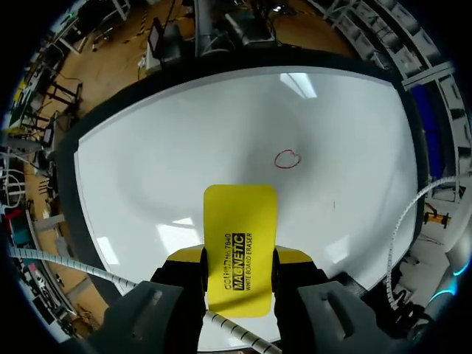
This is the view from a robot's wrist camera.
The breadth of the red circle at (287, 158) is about 28 mm.
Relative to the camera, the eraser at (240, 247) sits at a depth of 88 mm.
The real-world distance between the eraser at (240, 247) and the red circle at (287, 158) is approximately 156 mm.
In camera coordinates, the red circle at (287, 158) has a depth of 210 mm.
